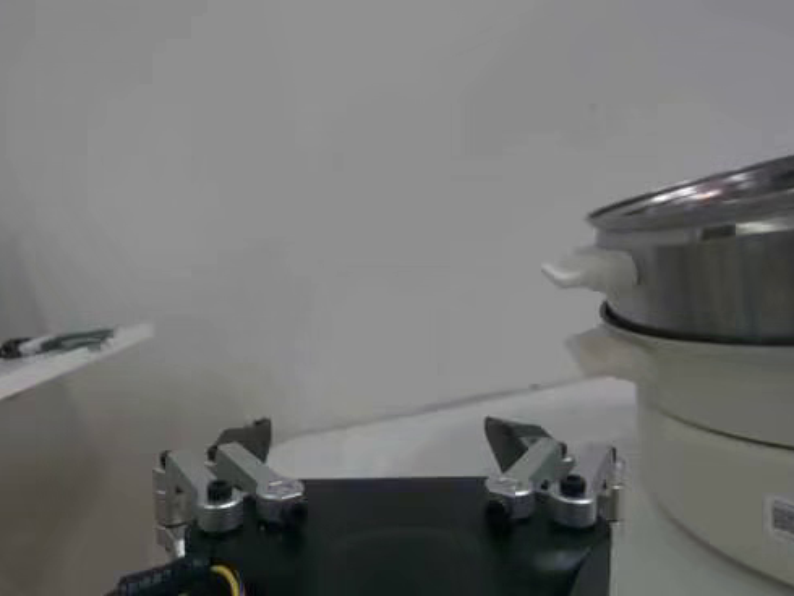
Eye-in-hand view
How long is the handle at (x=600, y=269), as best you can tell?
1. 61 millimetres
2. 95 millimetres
1
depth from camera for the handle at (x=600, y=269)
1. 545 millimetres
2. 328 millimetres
2
